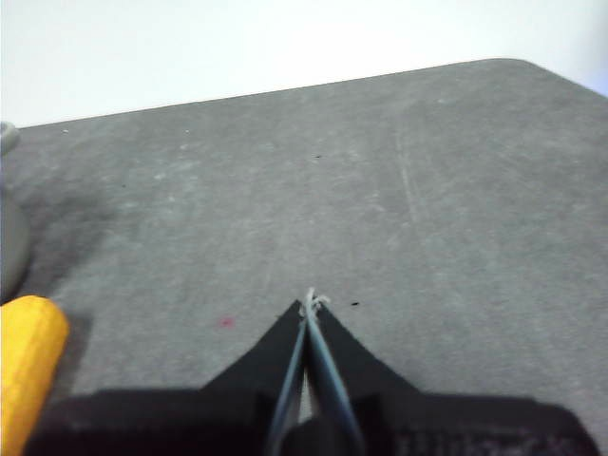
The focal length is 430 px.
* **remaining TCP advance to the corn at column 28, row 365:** 86 millimeters
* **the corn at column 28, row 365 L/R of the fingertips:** left
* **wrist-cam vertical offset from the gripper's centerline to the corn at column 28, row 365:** down: 91 millimeters
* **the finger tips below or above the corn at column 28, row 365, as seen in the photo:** above
